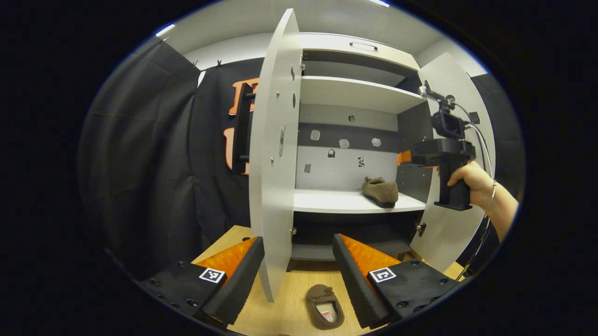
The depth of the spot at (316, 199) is 53.3 cm.
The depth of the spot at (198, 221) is 85.8 cm.
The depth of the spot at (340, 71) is 57.5 cm.
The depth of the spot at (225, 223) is 103.0 cm.
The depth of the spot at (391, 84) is 58.9 cm.
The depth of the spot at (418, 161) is 48.8 cm.
